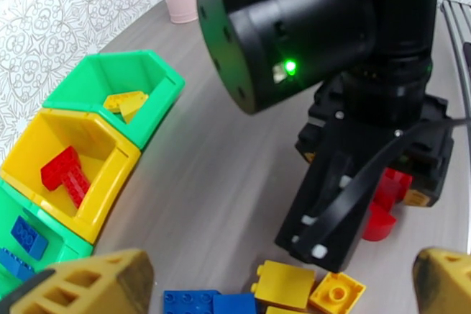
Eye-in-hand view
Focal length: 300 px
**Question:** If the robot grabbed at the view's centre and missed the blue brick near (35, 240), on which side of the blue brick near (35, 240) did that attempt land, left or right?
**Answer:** right

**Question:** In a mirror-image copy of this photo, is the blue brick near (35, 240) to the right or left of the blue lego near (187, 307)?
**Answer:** right

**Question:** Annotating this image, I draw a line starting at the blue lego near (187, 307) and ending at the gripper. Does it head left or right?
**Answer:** right

